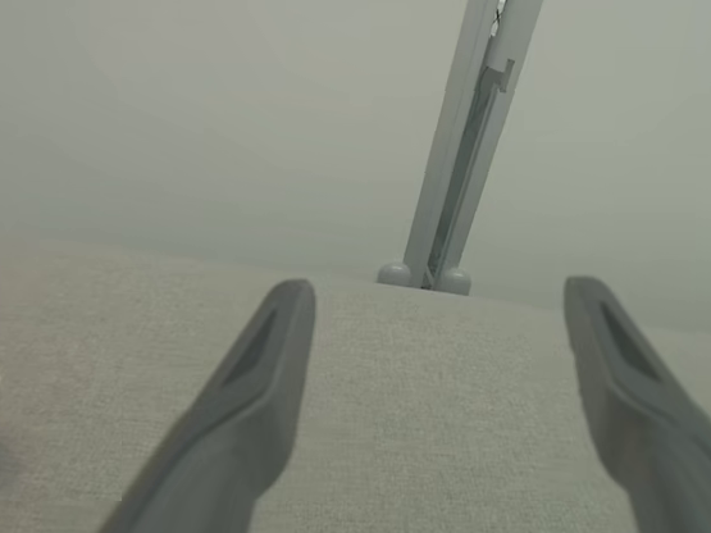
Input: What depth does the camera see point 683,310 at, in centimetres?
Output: 79.8 cm.
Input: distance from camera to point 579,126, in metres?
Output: 0.684 m.
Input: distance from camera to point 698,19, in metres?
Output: 0.620 m, roughly.
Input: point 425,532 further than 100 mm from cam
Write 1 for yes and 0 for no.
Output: 1
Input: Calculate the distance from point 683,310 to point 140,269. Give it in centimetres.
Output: Roughly 68.8 cm.
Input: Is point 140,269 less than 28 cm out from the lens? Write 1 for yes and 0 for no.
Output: 0
